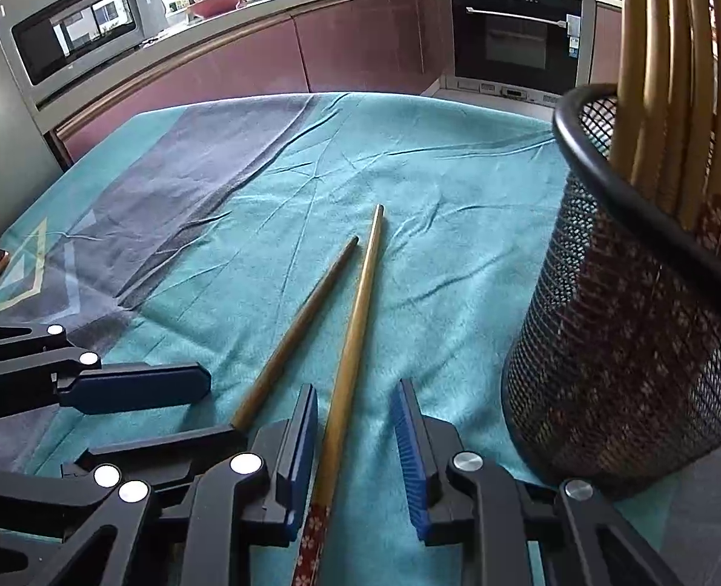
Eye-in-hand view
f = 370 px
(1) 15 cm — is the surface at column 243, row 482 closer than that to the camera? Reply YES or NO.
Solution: YES
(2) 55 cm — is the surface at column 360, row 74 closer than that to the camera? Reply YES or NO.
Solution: NO
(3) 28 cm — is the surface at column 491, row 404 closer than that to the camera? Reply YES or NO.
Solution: YES
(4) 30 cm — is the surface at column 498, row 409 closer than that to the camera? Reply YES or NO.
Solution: YES
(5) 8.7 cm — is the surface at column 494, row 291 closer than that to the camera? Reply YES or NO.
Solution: NO
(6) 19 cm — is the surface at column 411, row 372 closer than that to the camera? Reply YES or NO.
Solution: YES
